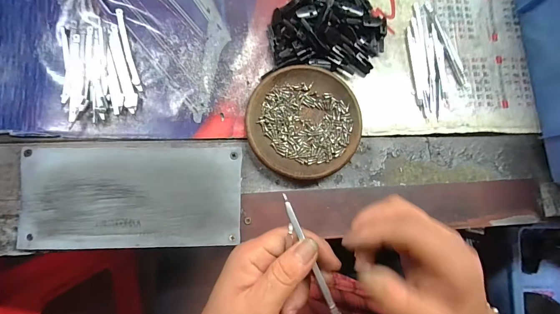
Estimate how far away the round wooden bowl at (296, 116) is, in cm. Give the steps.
Endpoints: (244, 122), (362, 122)
True size ≈ 12.1 cm
Size in the image = 362 - 244 = 118 px
Focal length ≈ 290 px
Depth = focal length * true size / size in the image = 290 * 12.1 / 118 = 29.7 cm
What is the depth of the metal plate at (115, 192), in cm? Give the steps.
Endpoints: (20, 197), (241, 197)
True size ≈ 21.0 cm
Size in the image = 241 - 20 = 221 px
Depth = focal length * true size / size in the image = 290 * 21.0 / 221 = 27.6 cm
